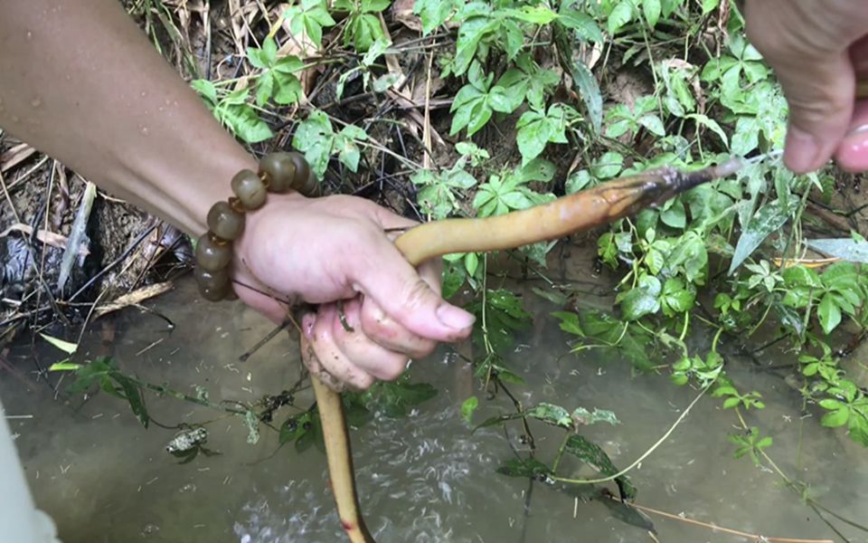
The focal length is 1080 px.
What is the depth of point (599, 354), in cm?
67.5
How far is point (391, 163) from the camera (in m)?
0.772
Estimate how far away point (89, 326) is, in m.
0.731
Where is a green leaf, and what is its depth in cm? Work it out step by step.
Position in the image: (761, 229)
Opposite edges: (729, 272), (793, 199)
Apparent size = √((793 − 729)² + (272 − 199)²) = 97 px
True size ≈ 5.6 cm
Depth = focal length × true size / apparent size = 1080 × 5.6 / 97 = 62.4 cm
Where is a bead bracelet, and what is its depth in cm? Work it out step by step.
Position in the image: (235, 212)
Opposite edges: (197, 282), (291, 154)
Apparent size = √((291 − 197)² + (282 − 154)²) = 159 px
True size ≈ 7.5 cm
Depth = focal length × true size / apparent size = 1080 × 7.5 / 159 = 50.9 cm
